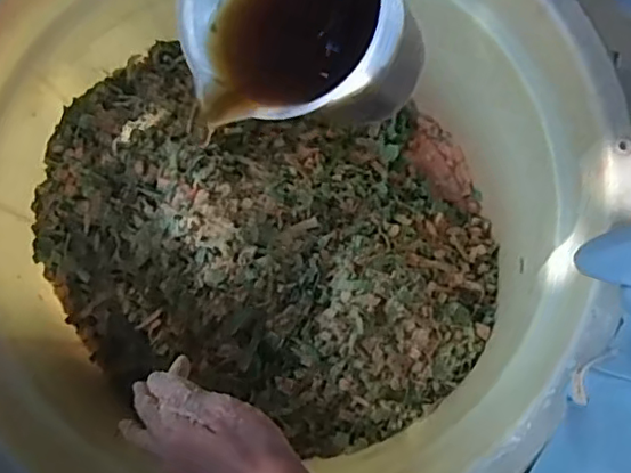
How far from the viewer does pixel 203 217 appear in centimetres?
59.2

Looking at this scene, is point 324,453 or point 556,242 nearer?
point 556,242

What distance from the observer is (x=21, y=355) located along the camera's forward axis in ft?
1.814

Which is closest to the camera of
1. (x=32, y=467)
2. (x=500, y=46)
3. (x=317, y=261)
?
(x=32, y=467)

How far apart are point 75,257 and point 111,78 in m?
0.181

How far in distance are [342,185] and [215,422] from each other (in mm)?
301

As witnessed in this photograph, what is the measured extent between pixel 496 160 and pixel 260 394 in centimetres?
31.6

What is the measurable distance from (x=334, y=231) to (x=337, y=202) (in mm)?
31

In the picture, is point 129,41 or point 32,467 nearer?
point 32,467

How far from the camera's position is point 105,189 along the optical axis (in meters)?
0.627

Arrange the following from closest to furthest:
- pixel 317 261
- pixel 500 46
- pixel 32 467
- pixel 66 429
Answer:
pixel 32 467 → pixel 66 429 → pixel 500 46 → pixel 317 261

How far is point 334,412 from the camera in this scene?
633mm

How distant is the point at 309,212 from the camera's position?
0.639 metres

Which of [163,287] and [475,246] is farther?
[475,246]

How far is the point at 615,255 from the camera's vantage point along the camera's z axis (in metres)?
0.386

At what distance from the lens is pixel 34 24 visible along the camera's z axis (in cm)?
57.5

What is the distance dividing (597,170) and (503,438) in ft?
0.661

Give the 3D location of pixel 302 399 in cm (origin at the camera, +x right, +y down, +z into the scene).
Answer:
(-1.2, 15.2, 63.2)

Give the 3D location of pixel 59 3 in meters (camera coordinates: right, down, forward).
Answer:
(-0.214, -0.195, 0.579)

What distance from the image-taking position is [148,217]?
606mm

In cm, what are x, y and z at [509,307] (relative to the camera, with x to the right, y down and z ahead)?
(17.2, 6.3, 60.5)

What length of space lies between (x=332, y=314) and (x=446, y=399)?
0.410ft

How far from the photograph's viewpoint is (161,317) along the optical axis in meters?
0.635
